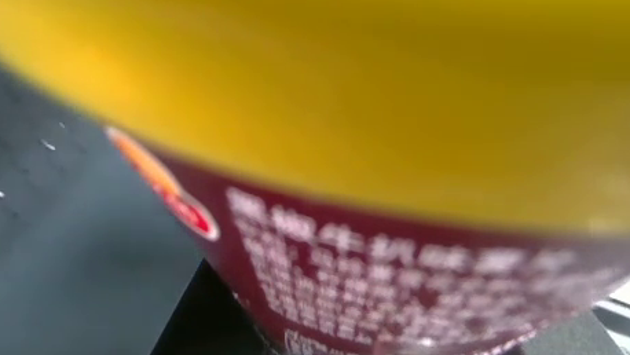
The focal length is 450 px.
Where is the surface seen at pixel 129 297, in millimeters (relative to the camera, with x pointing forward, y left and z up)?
(325, 130, -85)

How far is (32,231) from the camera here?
35.4 cm

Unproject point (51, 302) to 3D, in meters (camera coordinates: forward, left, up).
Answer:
(0.319, 0.182, -0.086)

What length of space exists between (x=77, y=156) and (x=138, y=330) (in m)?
0.167

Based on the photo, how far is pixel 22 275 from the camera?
0.330 metres

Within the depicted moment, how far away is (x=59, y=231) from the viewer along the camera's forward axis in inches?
14.01

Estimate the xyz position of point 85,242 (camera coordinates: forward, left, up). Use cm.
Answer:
(35.2, 17.5, -5.0)

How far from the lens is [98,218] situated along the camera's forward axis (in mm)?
368

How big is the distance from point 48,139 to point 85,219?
0.067 metres

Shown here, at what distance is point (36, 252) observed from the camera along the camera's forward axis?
343mm

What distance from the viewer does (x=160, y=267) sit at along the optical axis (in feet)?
1.125

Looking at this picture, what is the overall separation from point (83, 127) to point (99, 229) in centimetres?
8.9

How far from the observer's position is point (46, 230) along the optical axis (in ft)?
1.167

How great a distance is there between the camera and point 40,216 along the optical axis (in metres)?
0.363

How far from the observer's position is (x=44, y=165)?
358 millimetres
